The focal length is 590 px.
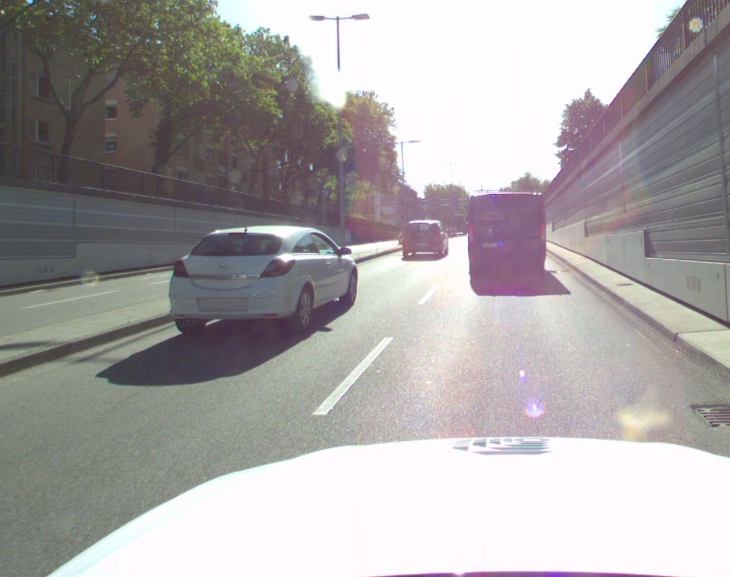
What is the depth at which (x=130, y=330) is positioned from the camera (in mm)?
8788

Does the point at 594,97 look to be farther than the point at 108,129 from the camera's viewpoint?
Yes

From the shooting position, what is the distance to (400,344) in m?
7.38

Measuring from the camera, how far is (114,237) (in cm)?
2391

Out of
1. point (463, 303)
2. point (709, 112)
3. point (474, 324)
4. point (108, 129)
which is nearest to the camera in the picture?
point (709, 112)

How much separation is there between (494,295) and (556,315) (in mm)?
2653

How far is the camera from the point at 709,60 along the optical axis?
6.38m

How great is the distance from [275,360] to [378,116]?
7175 cm

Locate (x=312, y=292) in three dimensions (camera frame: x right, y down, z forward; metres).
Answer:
(-0.62, 0.02, 8.61)

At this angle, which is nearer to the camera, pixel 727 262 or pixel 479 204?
pixel 727 262

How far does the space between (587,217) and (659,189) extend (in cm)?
873

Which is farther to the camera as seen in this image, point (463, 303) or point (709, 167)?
point (463, 303)

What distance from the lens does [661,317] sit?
7443 mm

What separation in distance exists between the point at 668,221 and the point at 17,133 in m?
39.0

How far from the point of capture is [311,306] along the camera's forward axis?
868cm

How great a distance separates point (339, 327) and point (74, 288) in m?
14.0

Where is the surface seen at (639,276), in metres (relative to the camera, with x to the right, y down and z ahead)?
(5.43, -0.19, 10.83)

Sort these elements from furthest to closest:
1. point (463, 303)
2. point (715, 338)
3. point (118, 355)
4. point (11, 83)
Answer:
point (11, 83), point (463, 303), point (118, 355), point (715, 338)

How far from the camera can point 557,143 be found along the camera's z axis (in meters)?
62.9

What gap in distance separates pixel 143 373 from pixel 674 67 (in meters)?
7.64

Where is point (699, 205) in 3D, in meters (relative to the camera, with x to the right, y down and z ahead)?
(4.52, -1.06, 7.14)

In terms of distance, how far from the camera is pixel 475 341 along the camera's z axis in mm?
7272

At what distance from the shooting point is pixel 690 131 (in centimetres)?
728
